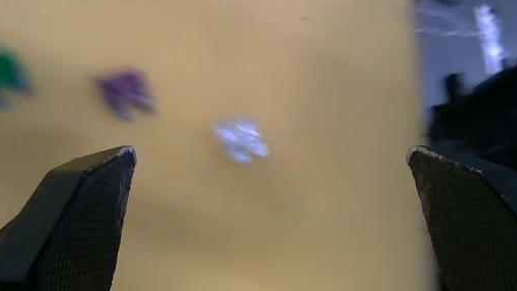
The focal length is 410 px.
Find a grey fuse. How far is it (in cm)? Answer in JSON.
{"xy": [240, 140], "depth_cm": 17.7}
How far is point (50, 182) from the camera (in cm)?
7.2
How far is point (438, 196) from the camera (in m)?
0.09
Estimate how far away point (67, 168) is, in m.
0.08
